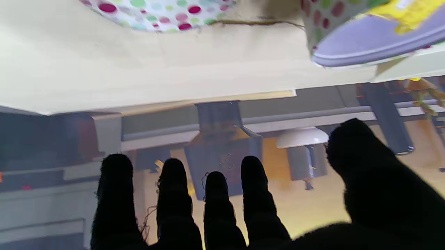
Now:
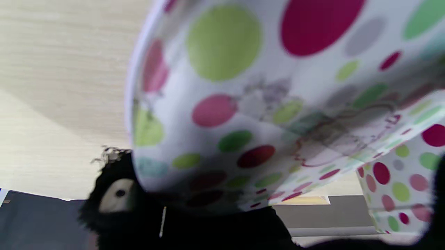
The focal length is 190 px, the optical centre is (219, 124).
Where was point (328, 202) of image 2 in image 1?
[294, 94]
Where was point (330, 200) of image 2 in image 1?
[296, 93]
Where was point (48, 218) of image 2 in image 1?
[34, 131]
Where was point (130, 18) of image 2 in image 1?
out of view
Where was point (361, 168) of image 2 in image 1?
[303, 0]
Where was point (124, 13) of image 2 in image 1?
out of view
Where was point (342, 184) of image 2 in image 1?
[305, 67]
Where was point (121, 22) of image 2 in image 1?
out of view
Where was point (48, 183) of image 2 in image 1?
[13, 84]
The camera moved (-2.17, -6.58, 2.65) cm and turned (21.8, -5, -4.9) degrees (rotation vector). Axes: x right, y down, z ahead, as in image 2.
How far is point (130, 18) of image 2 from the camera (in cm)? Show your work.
Same point in image 1: out of view, so can't triangulate
Depth by eye ≈ 6.1 cm
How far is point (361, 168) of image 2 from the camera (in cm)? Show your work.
Same point in image 1: (303, 0)
Lens distortion: small
With the camera's turn undone = (303, 0) rotated by (-21.8, 5, 4.9) degrees = (316, 90)
Disparity in y = 90 - 168 = -78 px
Pixels from centre = 90 - 124 = -34 px
Depth = (focal length · move down - pixels from centre · move ahead) / disparity = (190 · (-6.58) - (-34) · 2.65) / (-78) = (-1250.2 - (-90.1)) / (-78) = -1160.1 / (-78) = 14.9 cm
